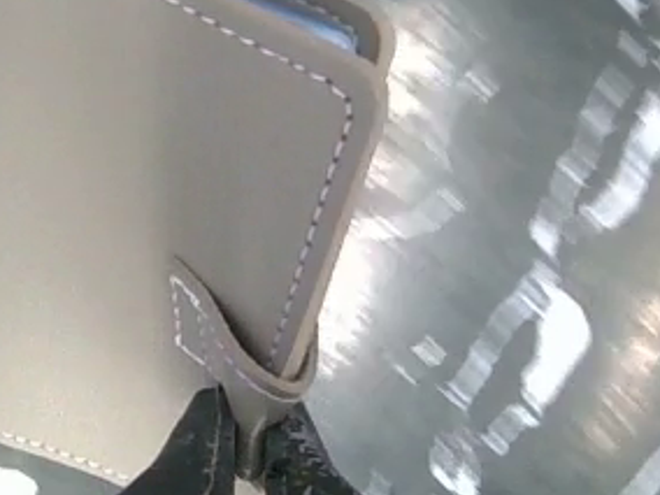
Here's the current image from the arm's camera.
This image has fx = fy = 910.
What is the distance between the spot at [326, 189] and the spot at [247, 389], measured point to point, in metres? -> 0.032 m
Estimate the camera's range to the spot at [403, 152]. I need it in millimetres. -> 170 mm
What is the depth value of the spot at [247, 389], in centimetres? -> 12.9 cm
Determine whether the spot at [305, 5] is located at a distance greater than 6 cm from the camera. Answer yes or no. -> yes
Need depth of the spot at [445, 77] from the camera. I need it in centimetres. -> 16.4 cm
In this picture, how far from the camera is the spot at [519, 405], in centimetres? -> 19.8 cm
